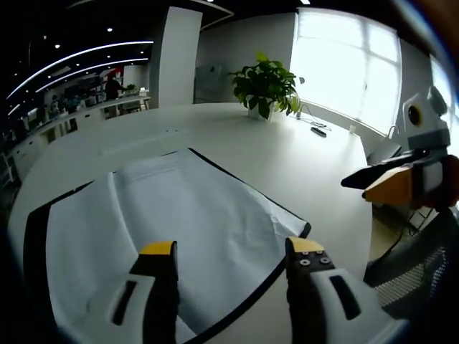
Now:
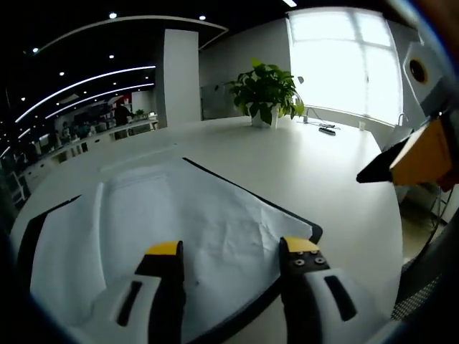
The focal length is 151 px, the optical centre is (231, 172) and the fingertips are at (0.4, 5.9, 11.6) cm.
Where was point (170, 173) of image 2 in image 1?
[182, 167]
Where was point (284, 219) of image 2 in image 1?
[284, 216]
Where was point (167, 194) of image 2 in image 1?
[182, 188]
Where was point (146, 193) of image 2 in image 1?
[162, 186]
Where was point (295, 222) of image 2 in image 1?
[291, 219]
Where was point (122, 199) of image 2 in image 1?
[139, 193]
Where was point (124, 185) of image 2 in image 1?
[139, 178]
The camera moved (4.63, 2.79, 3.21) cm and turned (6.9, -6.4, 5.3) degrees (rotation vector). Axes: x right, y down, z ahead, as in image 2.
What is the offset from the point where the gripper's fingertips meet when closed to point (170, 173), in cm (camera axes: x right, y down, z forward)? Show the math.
Match in image 1: (182, 167)
Lens distortion: too large to triangulate
Depth by eye ≈ 25.3 cm
Right of the camera ≈ -10.8 cm
Down from the camera ≈ 0.3 cm
From the fingertips = (right, down, depth) − fingertips = (-10.8, 0.3, 25.3) − (0.4, 5.9, 11.6) = (-11.2, -5.6, 13.7) cm
Between the fingers? no
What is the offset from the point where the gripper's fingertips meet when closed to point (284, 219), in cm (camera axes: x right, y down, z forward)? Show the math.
Match in image 1: (284, 216)
Lens distortion: too large to triangulate
Depth by eye ≈ 14.0 cm
Right of the camera ≈ 5.3 cm
Down from the camera ≈ 4.8 cm
From the fingertips = (right, down, depth) − fingertips = (5.3, 4.8, 14.0) − (0.4, 5.9, 11.6) = (4.9, -1.1, 2.4) cm
Between the fingers? no
